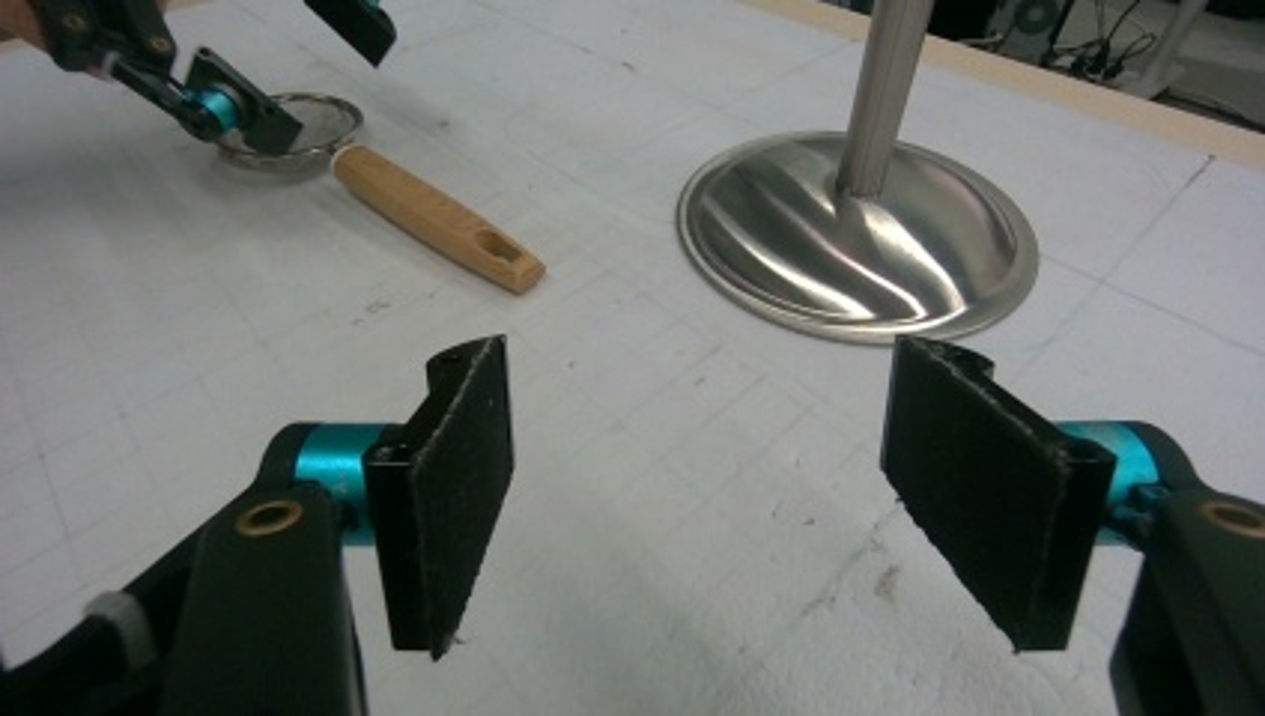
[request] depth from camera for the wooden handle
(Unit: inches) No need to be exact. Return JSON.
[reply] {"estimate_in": 11}
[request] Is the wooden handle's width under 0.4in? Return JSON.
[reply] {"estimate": false}
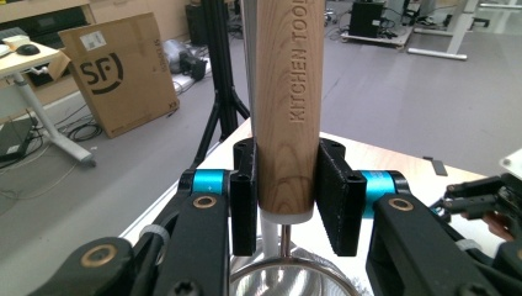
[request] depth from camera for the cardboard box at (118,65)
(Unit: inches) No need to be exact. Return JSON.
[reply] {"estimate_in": 60}
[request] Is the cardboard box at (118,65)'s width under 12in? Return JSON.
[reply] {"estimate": false}
